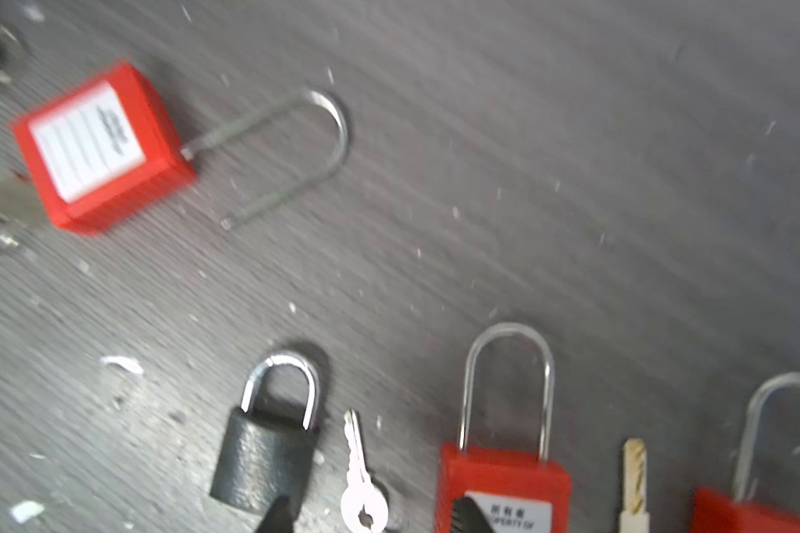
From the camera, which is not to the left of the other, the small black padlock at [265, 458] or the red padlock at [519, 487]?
the red padlock
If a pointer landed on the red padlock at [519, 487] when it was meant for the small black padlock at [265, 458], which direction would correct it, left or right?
left
